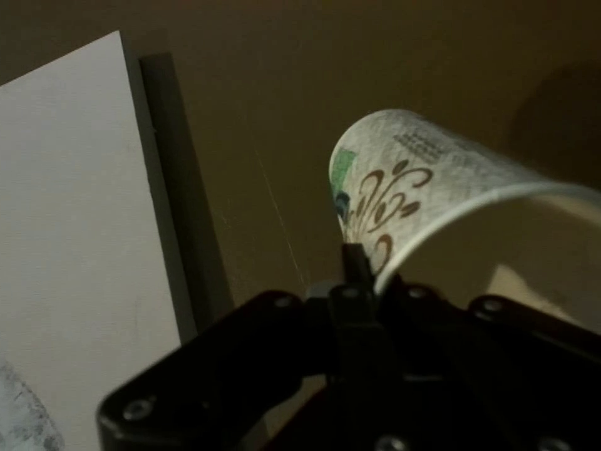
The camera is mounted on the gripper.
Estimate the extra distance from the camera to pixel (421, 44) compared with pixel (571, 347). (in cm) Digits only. 36.2
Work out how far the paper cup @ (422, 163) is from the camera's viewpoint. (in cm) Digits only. 16.3
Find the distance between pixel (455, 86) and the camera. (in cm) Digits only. 43.9
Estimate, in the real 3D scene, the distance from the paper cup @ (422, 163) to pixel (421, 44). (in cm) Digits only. 35.3
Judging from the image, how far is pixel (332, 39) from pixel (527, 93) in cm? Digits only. 20.1
